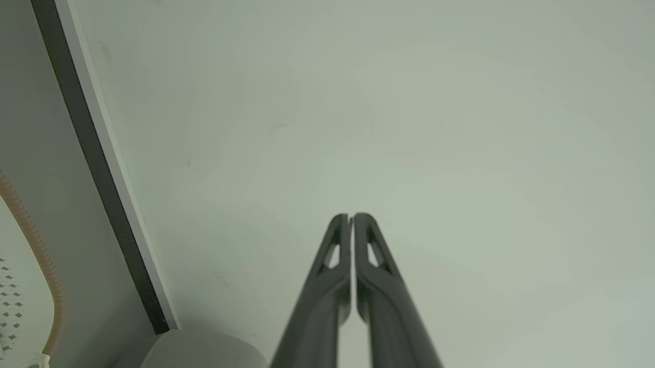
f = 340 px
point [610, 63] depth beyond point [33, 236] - 13.2 cm
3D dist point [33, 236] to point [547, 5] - 75.2 cm
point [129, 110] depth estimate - 60.7 cm
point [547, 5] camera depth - 48.7 cm
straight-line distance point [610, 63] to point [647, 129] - 14.9 cm
